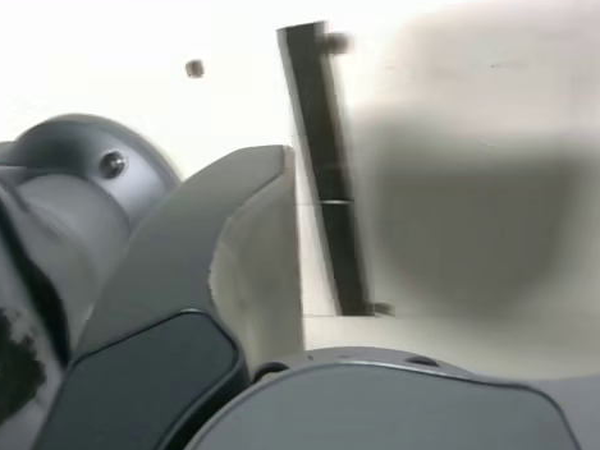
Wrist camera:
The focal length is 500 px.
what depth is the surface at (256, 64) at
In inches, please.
About 8.3in from the camera.
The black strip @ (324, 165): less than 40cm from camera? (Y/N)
Y
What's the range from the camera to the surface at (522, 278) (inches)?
9.3in.
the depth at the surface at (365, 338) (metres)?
The surface at (365, 338) sits about 0.275m away.
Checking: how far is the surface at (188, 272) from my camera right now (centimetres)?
That's 7.9cm.
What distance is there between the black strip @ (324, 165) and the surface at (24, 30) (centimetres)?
roughly 15.3cm
